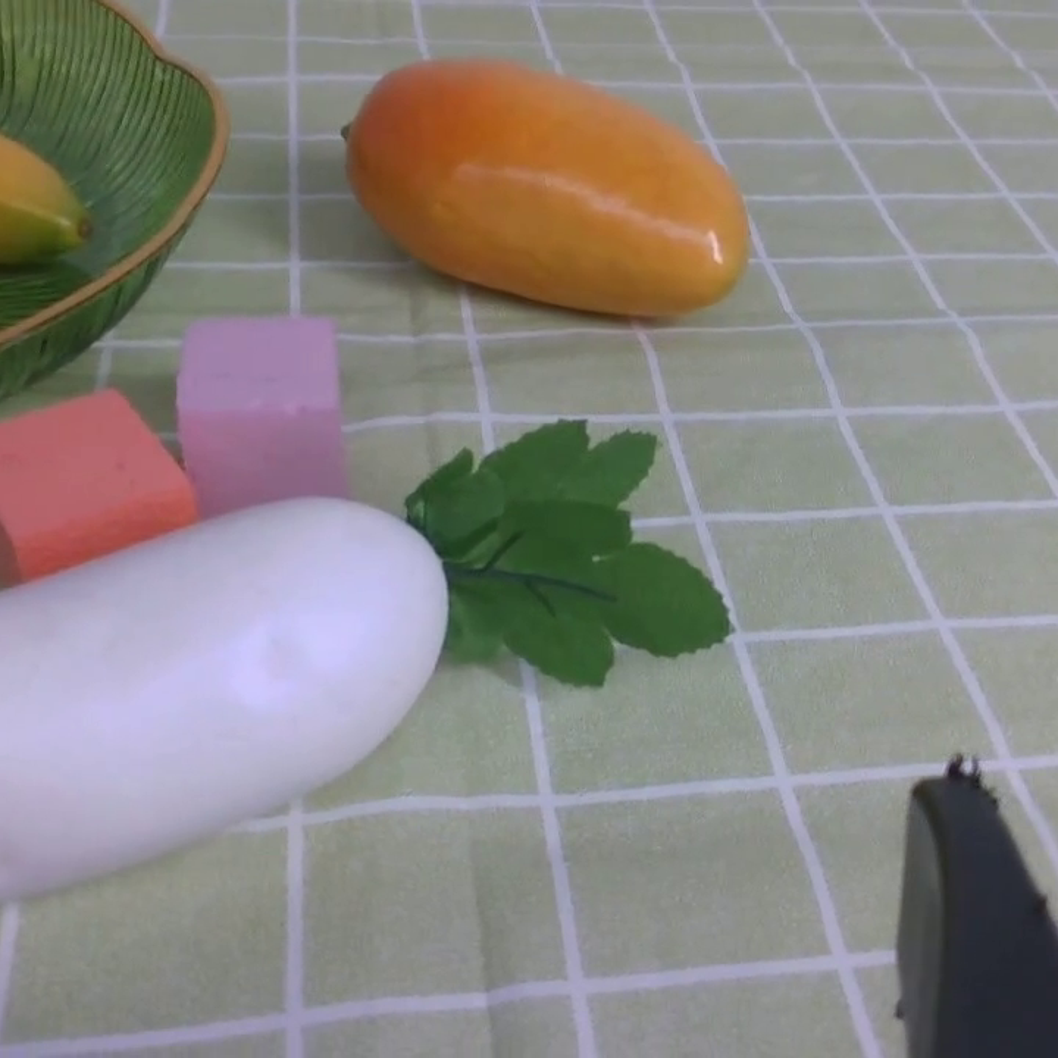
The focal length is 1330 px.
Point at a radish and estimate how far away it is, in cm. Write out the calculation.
Pixel: (55, 707)
Endpoints: (7, 590), (98, 874)
Size in pixels = √((98 − 7)² + (874 − 590)²) = 298 px
Real size ≈ 4.8 cm
Distance from the camera = focal length × real size ÷ size in pixels = 1330 × 4.8 ÷ 298 = 21.4 cm
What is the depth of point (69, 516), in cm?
25.8
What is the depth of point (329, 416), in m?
0.292
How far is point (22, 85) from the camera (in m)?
0.424
